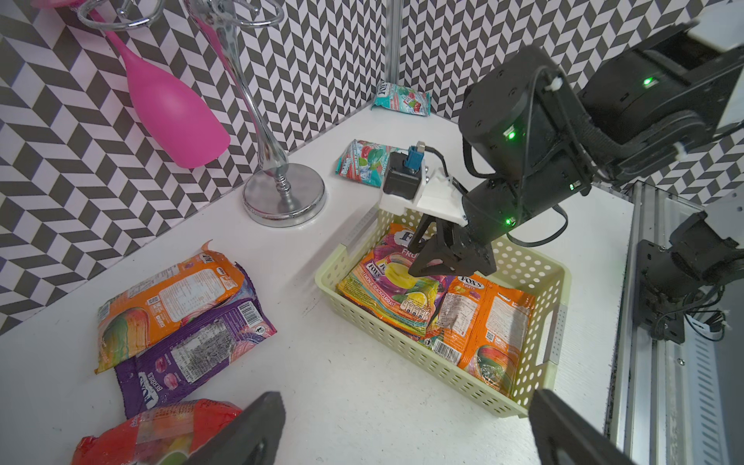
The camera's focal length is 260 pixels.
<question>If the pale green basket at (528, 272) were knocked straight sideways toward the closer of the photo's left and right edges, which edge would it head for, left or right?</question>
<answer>right</answer>
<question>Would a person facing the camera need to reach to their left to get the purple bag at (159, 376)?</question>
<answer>no</answer>
